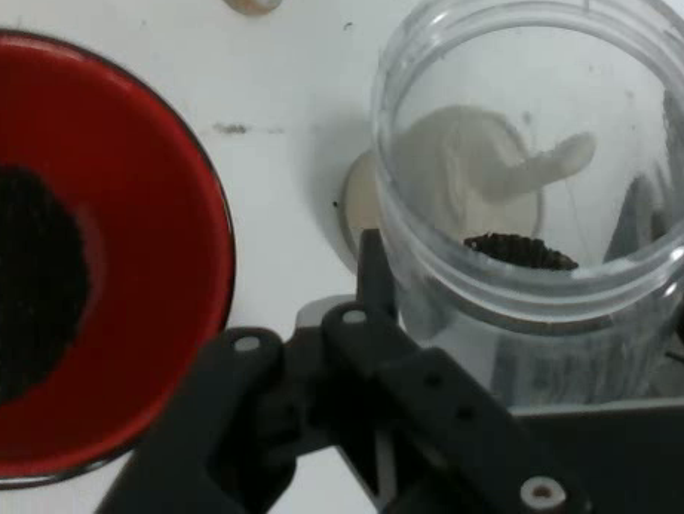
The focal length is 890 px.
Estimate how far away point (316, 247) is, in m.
0.442
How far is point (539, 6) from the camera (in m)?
0.180
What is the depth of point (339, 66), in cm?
48.8
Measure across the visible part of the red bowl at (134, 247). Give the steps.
True size ≈ 14.7 cm
Edge pixels: (73, 46), (73, 476)
Size in the image = 476 - 46 = 430 px
